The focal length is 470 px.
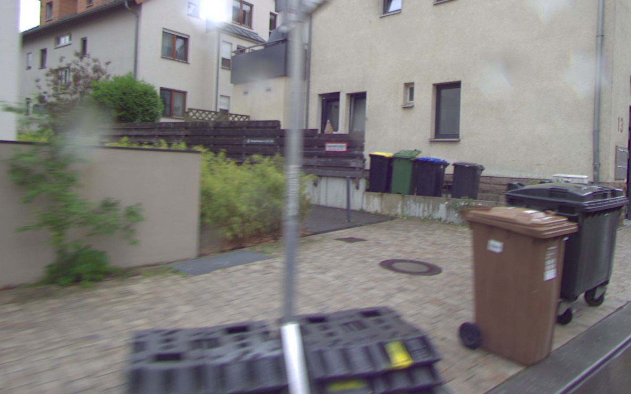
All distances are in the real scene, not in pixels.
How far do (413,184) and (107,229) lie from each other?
23.7 feet

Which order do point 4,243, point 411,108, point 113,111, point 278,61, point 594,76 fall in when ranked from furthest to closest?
point 113,111, point 278,61, point 411,108, point 594,76, point 4,243

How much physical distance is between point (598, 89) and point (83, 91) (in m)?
17.1

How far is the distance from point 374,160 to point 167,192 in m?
6.23

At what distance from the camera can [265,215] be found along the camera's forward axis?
7.16 m

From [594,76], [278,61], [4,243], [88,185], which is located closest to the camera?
[4,243]

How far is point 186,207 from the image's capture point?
5.85m

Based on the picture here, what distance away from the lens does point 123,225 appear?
517 cm

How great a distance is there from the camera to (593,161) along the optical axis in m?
9.56

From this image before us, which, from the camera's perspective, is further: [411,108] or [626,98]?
[411,108]

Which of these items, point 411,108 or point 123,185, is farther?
point 411,108

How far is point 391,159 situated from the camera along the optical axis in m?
10.8

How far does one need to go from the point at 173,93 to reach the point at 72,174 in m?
18.7

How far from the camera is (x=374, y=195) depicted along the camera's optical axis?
10922 mm

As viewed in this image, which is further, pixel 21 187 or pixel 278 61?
pixel 278 61

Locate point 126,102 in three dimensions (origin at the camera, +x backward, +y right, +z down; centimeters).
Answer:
(-1710, -699, -335)

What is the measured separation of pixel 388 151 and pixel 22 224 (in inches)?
311

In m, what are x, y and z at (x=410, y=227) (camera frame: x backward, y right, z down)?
(-8.72, 1.75, 0.54)

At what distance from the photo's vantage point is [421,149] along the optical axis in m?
10.8

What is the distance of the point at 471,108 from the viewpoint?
11413 millimetres

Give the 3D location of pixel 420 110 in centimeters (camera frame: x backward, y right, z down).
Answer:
(-1248, 282, -223)

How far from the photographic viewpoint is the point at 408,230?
330 inches

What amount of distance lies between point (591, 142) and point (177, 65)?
18367 mm
